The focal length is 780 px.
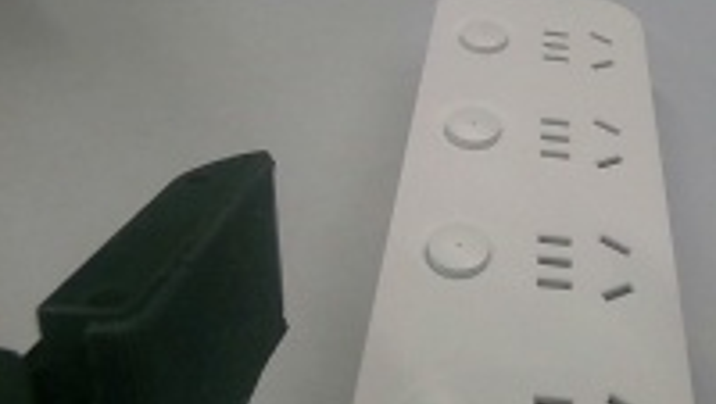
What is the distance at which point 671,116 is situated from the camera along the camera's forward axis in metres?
0.258

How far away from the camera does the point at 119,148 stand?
0.823 ft

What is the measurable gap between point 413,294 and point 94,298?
109mm

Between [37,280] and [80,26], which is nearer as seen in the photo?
[37,280]

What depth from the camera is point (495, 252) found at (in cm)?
18.0

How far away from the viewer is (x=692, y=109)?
260 millimetres

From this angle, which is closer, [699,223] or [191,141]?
[699,223]

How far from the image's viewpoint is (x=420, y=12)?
30.1cm

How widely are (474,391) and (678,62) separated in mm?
180

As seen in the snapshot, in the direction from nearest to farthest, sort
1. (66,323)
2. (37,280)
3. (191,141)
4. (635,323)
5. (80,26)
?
(66,323) < (635,323) < (37,280) < (191,141) < (80,26)

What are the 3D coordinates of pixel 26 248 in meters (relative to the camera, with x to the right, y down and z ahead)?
(-0.088, 0.012, 0.225)

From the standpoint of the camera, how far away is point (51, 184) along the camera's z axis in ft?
0.791

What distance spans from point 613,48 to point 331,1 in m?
0.121

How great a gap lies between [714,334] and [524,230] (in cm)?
6.4

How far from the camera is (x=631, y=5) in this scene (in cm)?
30.4

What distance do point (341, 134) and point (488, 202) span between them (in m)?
0.077

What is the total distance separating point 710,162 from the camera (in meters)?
0.243

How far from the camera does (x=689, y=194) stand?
0.233 metres

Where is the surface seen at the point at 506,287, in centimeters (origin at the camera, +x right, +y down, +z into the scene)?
(3.4, 1.9, 17.3)

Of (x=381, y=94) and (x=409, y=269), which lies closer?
(x=409, y=269)

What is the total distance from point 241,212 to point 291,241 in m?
0.139

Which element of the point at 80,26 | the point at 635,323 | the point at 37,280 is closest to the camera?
the point at 635,323

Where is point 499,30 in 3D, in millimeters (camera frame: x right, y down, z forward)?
(44, -53, 234)
